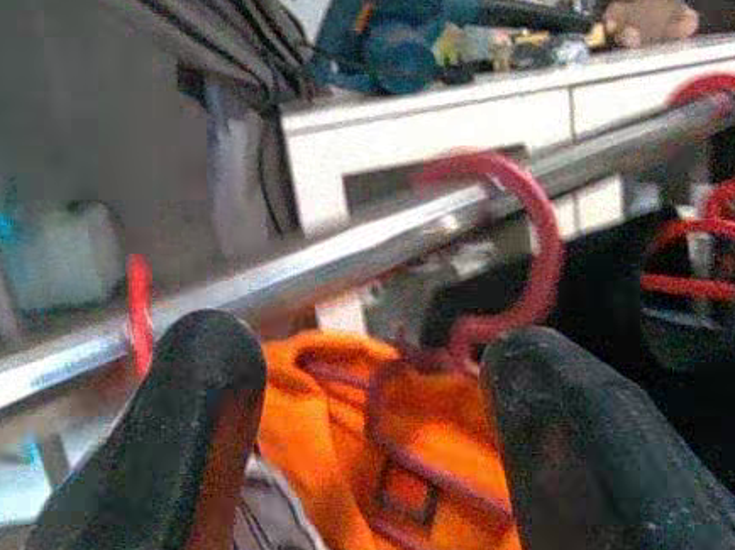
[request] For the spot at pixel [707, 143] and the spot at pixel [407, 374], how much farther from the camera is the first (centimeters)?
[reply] 8.6 cm
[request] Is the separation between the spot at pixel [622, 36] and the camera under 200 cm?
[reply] Yep
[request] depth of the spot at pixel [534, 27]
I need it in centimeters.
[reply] 97.2 cm
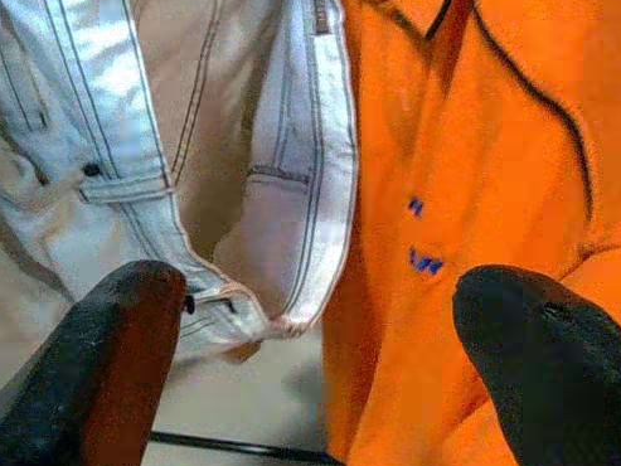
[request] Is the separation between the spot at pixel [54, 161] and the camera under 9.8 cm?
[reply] Nope
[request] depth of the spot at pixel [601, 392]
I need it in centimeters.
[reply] 6.8 cm
